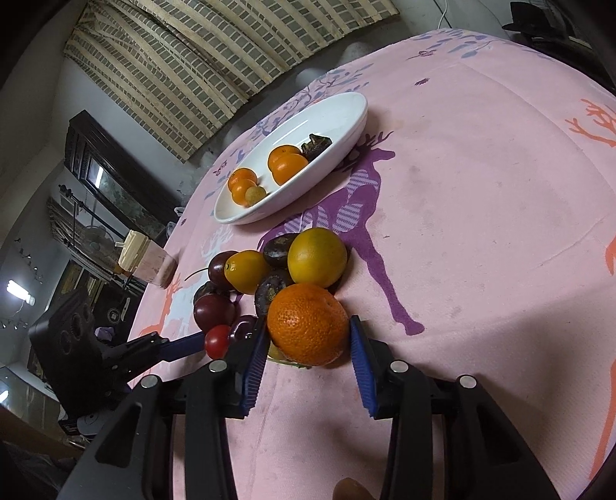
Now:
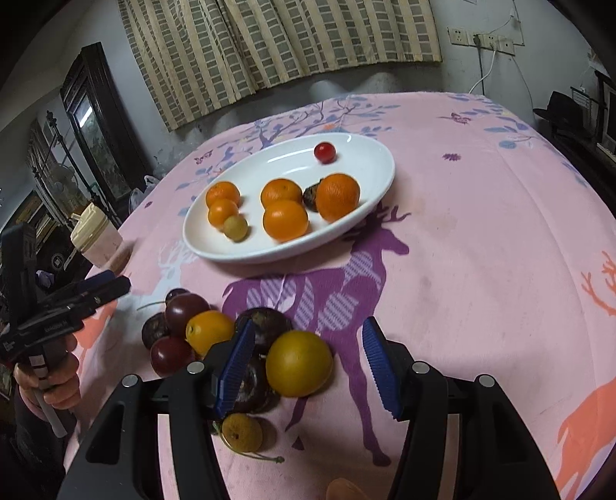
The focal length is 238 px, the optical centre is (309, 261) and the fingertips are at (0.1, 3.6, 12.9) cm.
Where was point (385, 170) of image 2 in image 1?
[361, 108]
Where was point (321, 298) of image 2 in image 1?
[332, 214]
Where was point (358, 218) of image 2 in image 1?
[347, 147]
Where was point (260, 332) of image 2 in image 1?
[283, 248]
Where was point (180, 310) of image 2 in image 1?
[220, 265]
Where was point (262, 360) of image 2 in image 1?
[286, 270]
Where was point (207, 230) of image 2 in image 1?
[234, 208]
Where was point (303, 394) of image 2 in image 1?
[327, 284]
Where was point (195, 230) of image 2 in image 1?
[223, 209]
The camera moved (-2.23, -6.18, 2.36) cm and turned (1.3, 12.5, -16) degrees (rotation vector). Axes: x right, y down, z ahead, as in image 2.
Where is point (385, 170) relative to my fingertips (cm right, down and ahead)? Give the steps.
Match in image 1: (361, 108)
Lens distortion: too large to triangulate
Estimated depth: about 22.1 cm
Right of the camera: about 7.8 cm
Down from the camera: about -9.3 cm
From the fingertips = (right, down, depth) - fingertips = (7.8, -9.3, 22.1) - (0.1, 3.6, 12.9) = (7.7, -12.9, 9.2) cm
Between the fingers? no
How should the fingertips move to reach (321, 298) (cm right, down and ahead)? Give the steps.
Match in image 1: (332, 214)
Lens distortion: small
Corrected for the turn = (332, 214) rotated by (-1.3, -12.5, 16) degrees = (292, 221)
Disparity in y = 221 - 298 = -77 px
Pixels from centre = 221 - 261 = -40 px
Depth = (focal length * move down - pixels from centre * move ahead) / disparity = (238 * (-6.18) - (-40) * 2.36) / (-77) = (-1470.84 - (-94.4)) / (-77) = -1376.44 / (-77) = 17.9 cm
Right of the camera = (x - centre x) * depth / focal length = (321 - 309) * 17.9 / 238 = 0.9 cm
Down from the camera = (y - centre y) * depth / focal length = (298 - 261) * 17.9 / 238 = 2.8 cm
From the fingertips = (right, down, depth) - fingertips = (0.9, 2.8, 17.9) - (0.1, 3.6, 12.9) = (0.8, -0.8, 5.0) cm
Between the fingers? no
